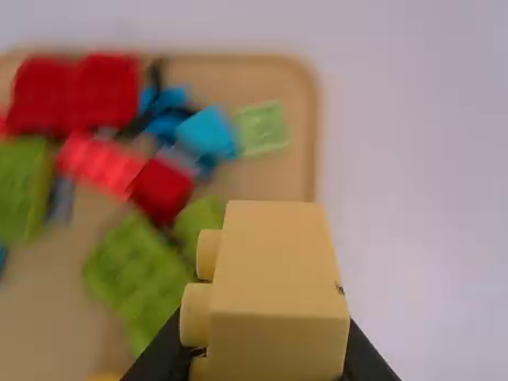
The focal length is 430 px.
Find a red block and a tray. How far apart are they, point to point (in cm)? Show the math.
Red block: pixel (63, 97), depth ≈ 30.9 cm
Tray: pixel (7, 355), depth ≈ 30.2 cm
Difference across the image ≈ 18.7 cm
Depth difference = 30.9 − 30.2 = 0.7 cm
Distance = √(difference across the image² + depth difference²) = √(18.7² + 0.7²) = 18.7 cm
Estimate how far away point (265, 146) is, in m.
0.29
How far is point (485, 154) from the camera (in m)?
0.30
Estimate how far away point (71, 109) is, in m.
0.30
